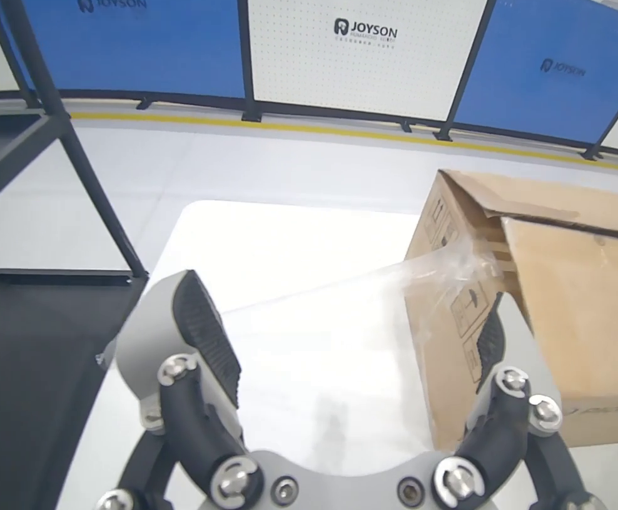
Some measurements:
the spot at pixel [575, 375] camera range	14 centimeters
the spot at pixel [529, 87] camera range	204 centimeters
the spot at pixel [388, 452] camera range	26 centimeters
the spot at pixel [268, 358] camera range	32 centimeters
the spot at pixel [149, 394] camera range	8 centimeters
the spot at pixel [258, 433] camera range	27 centimeters
